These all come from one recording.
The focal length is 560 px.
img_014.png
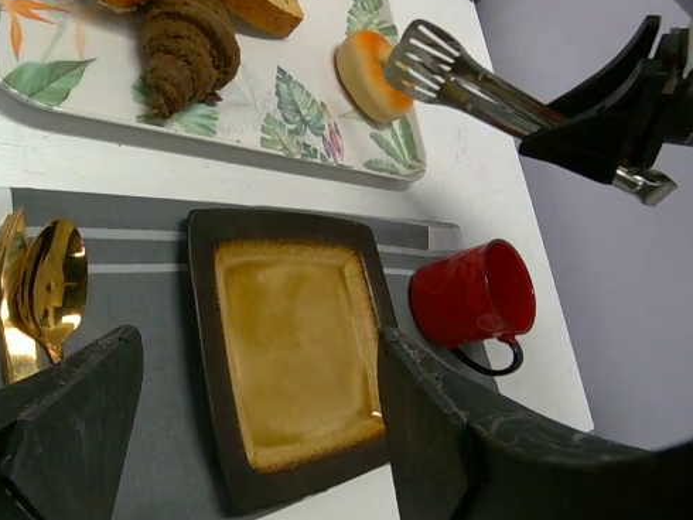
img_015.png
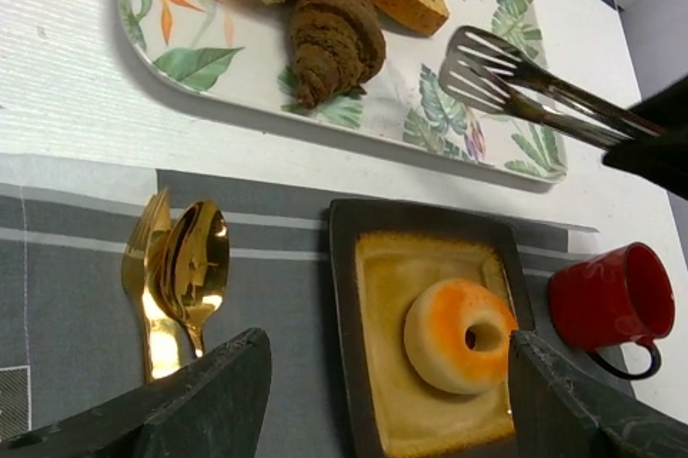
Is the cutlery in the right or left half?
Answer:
left
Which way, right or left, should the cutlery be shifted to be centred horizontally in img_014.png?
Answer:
right
